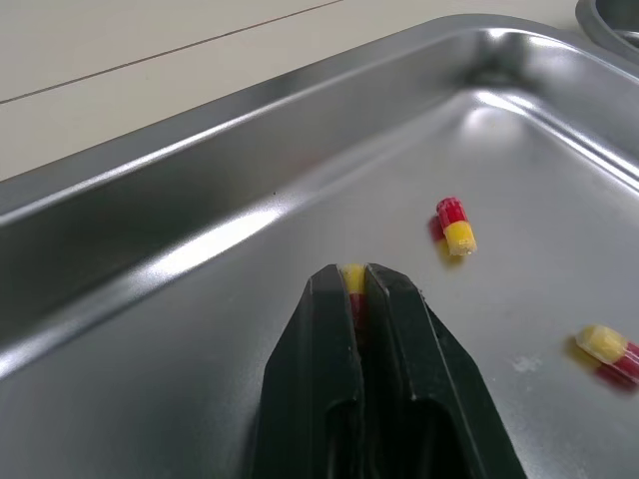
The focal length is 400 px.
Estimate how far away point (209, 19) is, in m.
0.178
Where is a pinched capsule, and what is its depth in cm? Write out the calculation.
Pixel: (457, 232)
Edges: (446, 198), (465, 254)
Span in the image = √((465 - 446)² + (254 - 198)²) = 59 px
Actual span ≈ 1.8 cm
Depth = focal length · actual span / span in the image = 400 · 1.8 / 59 = 12.2 cm
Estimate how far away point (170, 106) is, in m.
0.140
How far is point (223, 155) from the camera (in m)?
0.102
